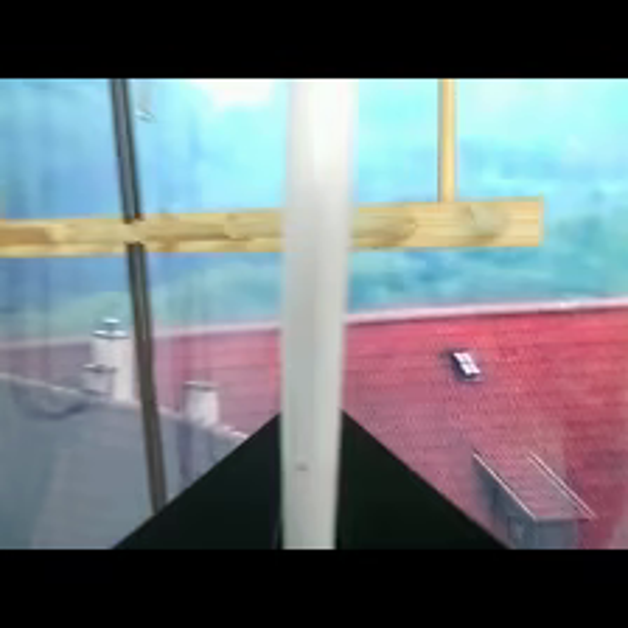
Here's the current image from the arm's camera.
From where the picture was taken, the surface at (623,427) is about 10.8 in away.
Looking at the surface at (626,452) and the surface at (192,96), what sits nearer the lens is the surface at (626,452).
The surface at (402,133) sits 11.8 in from the camera.
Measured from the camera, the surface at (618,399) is 10.8 in away.
